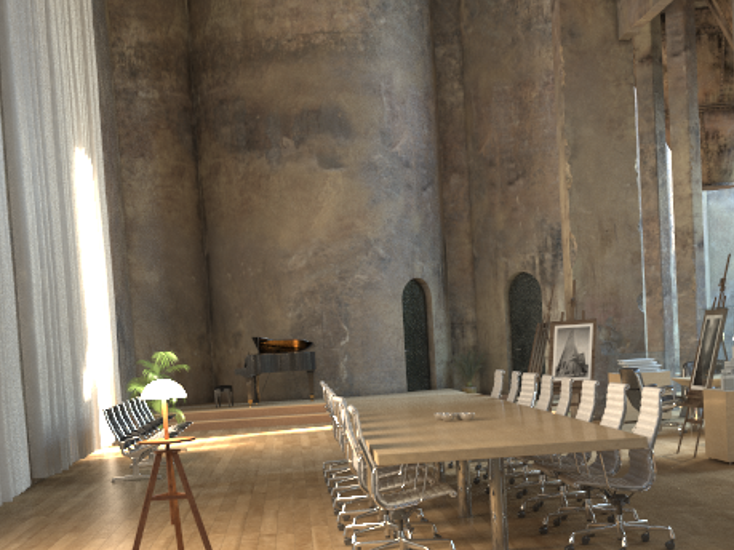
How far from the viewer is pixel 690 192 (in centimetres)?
2078

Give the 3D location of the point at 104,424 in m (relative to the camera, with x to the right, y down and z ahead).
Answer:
(-3.89, 2.22, 20.80)

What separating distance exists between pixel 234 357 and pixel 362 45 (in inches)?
261

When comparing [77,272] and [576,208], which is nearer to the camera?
[77,272]

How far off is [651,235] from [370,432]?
13.4m

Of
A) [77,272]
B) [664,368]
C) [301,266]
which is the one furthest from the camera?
[664,368]

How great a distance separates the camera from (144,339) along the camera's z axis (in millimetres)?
27862

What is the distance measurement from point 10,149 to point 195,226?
513 inches

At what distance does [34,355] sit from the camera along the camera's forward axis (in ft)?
52.8

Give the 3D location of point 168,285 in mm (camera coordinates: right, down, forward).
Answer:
(-3953, 234, 28334)

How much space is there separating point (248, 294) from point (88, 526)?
54.4 feet

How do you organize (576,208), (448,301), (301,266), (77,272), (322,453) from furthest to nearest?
(448,301) > (301,266) > (576,208) > (77,272) > (322,453)

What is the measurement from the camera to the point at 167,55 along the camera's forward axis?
2887 cm

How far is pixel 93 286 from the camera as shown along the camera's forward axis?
20897 mm

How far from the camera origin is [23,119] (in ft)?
54.2

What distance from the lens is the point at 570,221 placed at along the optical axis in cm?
2156

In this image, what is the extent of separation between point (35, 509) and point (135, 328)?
1447 cm

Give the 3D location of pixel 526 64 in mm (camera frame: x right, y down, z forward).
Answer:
(3182, -4117, 28656)

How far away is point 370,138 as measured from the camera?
92.3ft

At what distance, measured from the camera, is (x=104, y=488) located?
1513cm

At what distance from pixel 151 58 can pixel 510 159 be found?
24.3ft

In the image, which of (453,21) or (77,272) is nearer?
(77,272)

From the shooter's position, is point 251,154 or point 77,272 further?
point 251,154
